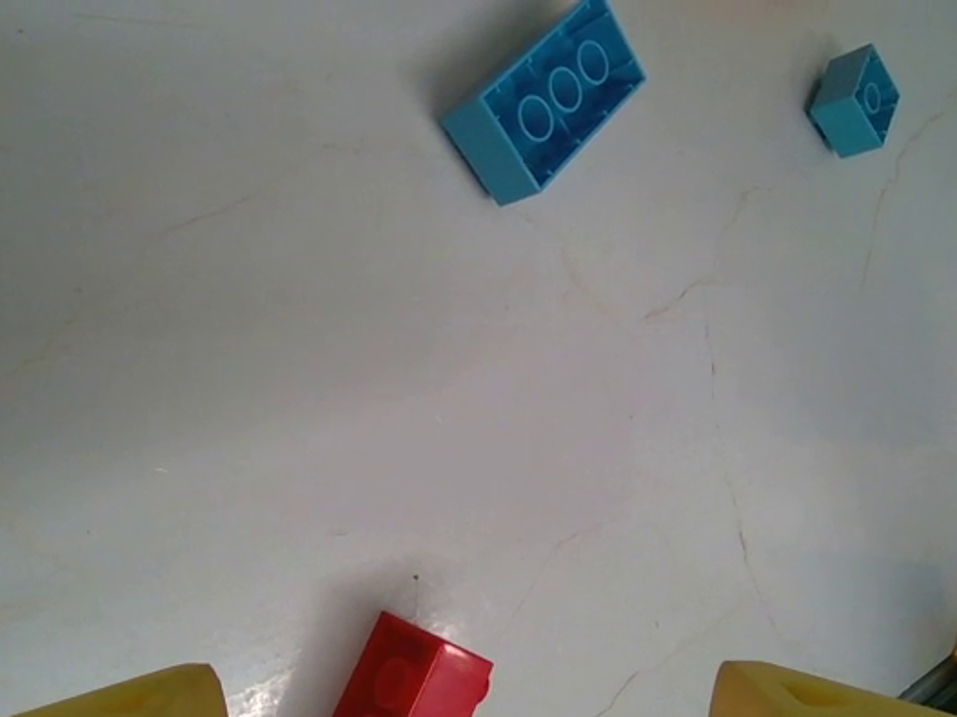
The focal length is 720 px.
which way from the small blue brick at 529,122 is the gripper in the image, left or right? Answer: left
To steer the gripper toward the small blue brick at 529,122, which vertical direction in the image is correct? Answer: up
